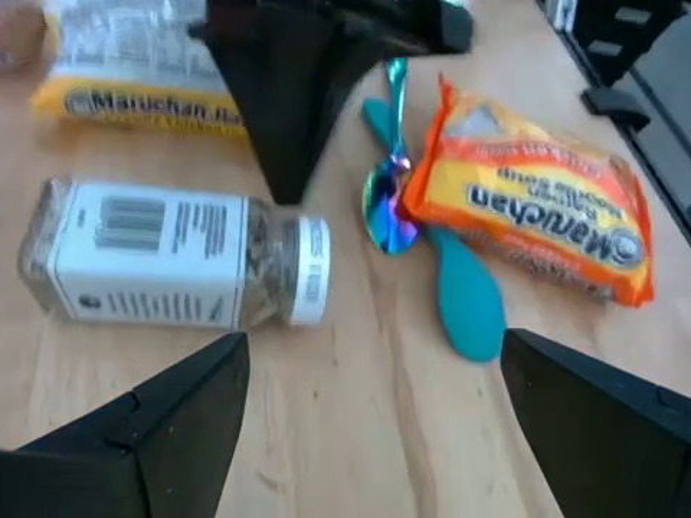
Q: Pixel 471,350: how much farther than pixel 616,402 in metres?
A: 0.15 m
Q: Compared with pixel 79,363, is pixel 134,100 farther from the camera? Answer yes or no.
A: Yes
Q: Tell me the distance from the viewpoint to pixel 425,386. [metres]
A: 0.21 m
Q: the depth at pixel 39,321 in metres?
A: 0.18 m
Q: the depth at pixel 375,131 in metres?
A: 0.29 m
